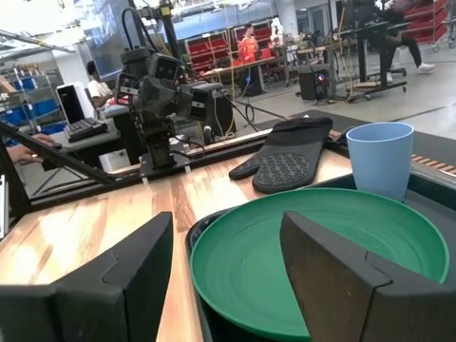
fingertip-to-plate at (237, 270) lateral offset: 3.9 cm right
fingertip-to-cup at (389, 157) lateral offset: 23.8 cm right
forward gap from the gripper tips along the tool axis to the plate at (237, 270): 20.7 cm
